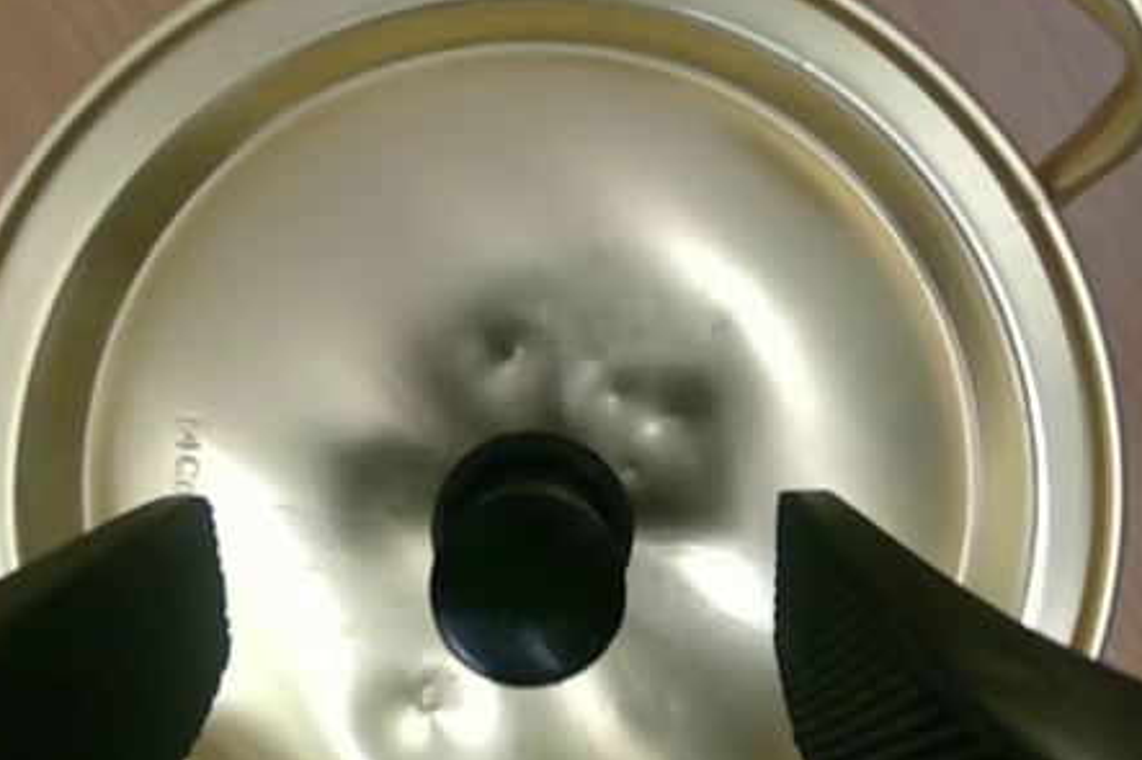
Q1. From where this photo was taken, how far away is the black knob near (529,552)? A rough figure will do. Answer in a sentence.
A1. It's roughly 116 mm from the lens.

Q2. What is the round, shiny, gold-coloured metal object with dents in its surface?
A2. It is a metal pot lid.

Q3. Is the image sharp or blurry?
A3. Blurry

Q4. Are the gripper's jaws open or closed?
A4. The gripper's jaws are open.

